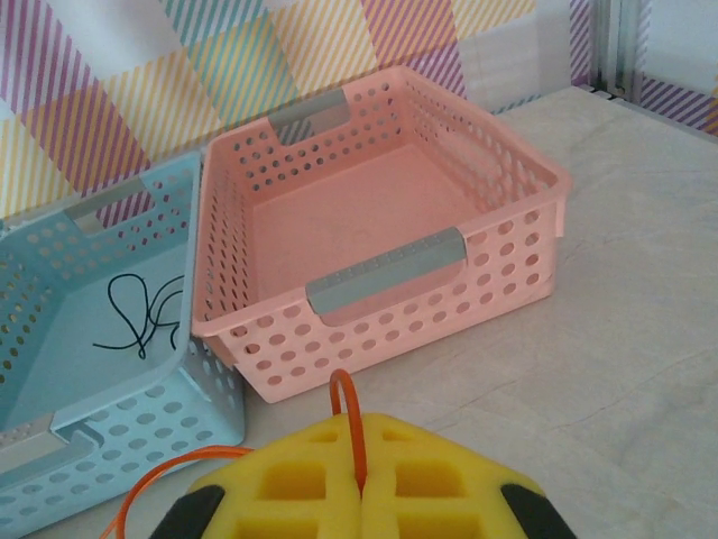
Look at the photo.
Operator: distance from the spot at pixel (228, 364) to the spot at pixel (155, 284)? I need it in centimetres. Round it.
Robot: 22 cm.
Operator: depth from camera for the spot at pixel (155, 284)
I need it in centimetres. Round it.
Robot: 42 cm.
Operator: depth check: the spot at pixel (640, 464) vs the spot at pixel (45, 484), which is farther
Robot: The spot at pixel (45, 484).
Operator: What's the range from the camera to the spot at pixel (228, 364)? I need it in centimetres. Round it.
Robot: 24 cm.
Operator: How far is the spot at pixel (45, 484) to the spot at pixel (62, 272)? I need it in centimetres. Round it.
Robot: 28 cm.
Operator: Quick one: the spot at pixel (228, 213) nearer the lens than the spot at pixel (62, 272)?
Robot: Yes.
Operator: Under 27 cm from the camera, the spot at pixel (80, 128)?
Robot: No.
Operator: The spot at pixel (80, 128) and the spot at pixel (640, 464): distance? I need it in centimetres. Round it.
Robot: 52 cm.
